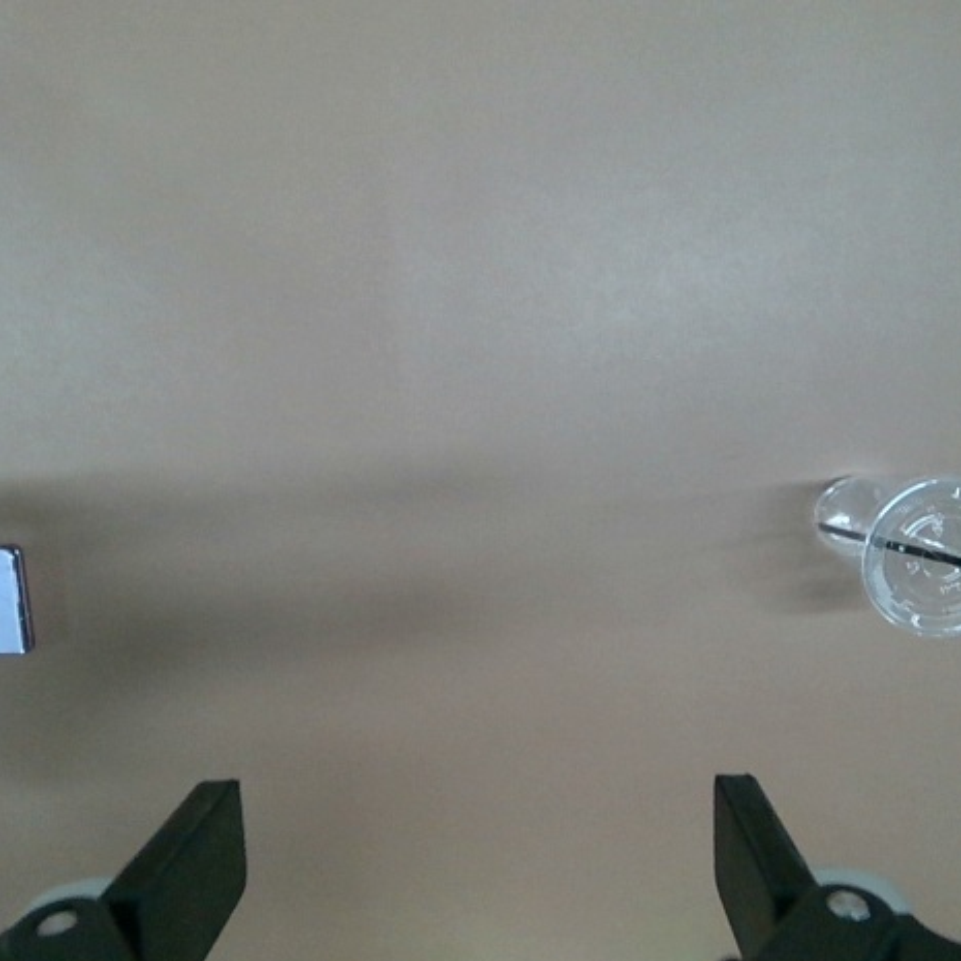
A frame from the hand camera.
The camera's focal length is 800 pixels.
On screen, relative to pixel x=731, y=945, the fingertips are higher.
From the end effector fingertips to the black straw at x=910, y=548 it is 0.410 m.
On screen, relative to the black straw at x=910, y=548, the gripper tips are lower.
